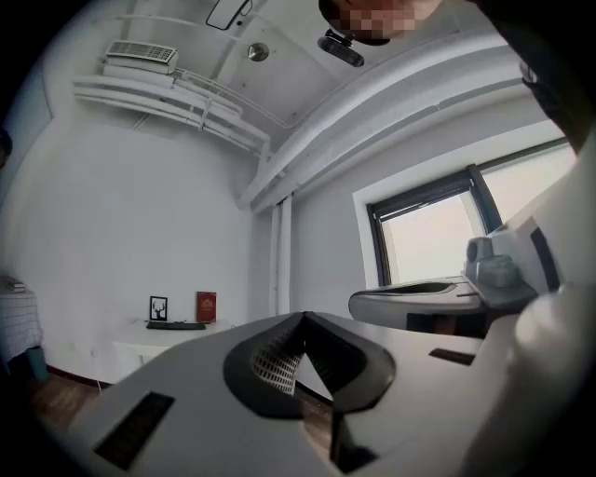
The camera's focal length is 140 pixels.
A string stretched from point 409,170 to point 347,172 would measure 49.6 cm.
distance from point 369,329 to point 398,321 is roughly 2.6 cm
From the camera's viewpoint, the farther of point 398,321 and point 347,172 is point 347,172.
